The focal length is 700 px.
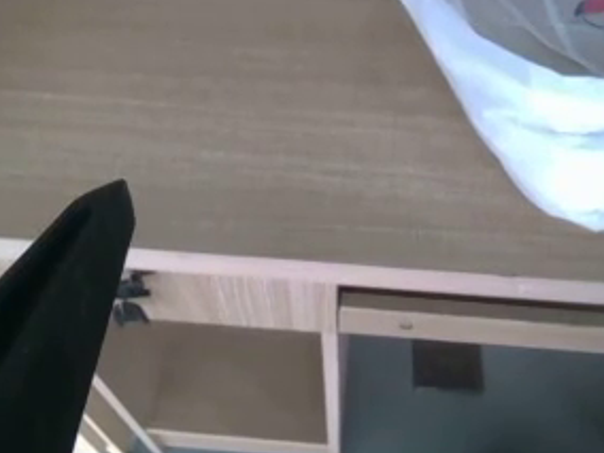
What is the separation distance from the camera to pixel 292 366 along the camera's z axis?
1.069 metres

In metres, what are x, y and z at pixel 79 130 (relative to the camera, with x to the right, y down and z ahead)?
(-0.166, -0.071, 0.537)

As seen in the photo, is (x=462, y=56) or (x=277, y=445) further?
(x=277, y=445)

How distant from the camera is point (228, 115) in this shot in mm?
542

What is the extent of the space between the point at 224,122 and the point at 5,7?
235mm

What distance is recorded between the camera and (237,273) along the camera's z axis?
48.7 centimetres

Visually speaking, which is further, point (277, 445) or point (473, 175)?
point (277, 445)

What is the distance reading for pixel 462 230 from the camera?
48.1 cm

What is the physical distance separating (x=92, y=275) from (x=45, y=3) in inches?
22.62

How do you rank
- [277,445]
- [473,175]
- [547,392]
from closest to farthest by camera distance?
[473,175] → [277,445] → [547,392]

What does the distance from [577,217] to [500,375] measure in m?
0.774

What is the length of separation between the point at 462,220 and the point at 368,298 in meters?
0.114

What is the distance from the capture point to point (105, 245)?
0.388ft

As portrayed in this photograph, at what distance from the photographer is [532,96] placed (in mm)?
423

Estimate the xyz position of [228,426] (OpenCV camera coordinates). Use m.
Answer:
(-0.105, 0.290, 1.023)

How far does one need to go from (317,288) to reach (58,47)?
29.0cm

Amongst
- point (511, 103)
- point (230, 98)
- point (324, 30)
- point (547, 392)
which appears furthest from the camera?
point (547, 392)

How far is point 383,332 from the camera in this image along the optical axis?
594mm

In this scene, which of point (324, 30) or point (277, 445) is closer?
point (324, 30)

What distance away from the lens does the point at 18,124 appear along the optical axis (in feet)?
1.779

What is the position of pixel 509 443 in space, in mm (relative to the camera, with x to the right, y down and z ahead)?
(328, 344, 1103)

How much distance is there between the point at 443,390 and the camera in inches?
45.45

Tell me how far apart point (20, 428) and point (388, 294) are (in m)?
0.488
